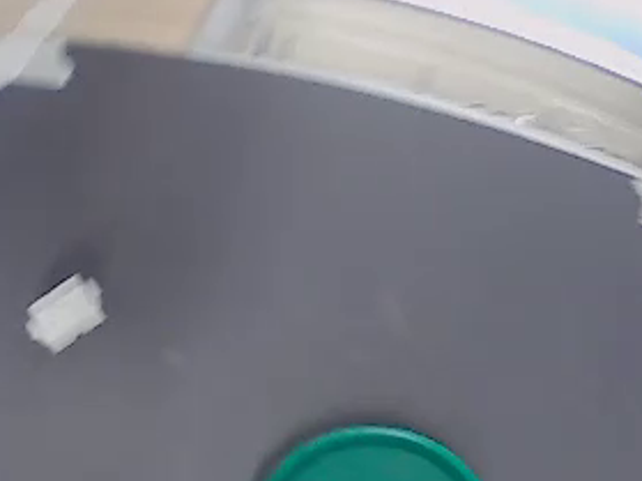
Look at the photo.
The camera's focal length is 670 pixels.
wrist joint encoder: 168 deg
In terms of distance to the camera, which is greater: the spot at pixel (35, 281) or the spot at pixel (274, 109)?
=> The spot at pixel (274, 109) is further away.
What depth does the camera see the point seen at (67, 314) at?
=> It's about 21.6 cm away.
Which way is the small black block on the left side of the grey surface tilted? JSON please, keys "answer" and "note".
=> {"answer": "its right end is tilted up", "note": "the small block on the left is white, not black"}
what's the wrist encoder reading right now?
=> 168 deg
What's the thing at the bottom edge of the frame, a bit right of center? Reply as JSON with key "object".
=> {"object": "round green lid or dish, partly cut off"}
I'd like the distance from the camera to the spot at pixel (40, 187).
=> About 25.7 cm from the camera.
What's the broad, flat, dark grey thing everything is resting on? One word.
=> surface
